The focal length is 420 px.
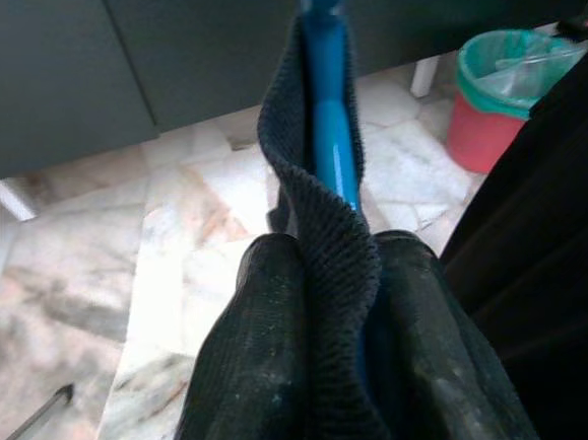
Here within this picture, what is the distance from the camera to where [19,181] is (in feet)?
3.145

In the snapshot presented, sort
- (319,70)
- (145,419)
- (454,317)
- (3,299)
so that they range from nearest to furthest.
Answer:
(454,317), (319,70), (145,419), (3,299)

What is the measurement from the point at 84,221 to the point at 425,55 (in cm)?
87.5

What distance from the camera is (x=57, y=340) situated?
0.821 metres

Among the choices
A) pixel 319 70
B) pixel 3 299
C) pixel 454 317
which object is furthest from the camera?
pixel 3 299

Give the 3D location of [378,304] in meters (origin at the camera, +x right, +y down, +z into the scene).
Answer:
(0.014, 0.014, 0.068)

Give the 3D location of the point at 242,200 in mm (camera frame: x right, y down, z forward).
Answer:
(-121, -47, 984)

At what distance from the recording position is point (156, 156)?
1.077m

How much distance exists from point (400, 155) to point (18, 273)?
928mm

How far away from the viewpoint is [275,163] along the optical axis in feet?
0.271

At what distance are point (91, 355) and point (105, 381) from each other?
63mm

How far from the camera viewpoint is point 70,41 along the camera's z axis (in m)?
0.656

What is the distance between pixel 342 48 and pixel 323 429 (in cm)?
8.7

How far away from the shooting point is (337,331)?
2.49 inches

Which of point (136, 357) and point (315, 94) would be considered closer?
point (315, 94)

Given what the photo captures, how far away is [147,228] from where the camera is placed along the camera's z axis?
37.56 inches

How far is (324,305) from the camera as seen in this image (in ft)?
0.220

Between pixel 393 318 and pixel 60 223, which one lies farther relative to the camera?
pixel 60 223

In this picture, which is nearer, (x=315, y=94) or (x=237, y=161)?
(x=315, y=94)

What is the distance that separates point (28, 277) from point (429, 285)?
1.033m

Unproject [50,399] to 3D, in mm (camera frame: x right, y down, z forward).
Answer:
(-432, 320, 732)

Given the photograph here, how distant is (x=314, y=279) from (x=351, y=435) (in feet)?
0.082

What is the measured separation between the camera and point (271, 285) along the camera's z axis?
0.068 metres
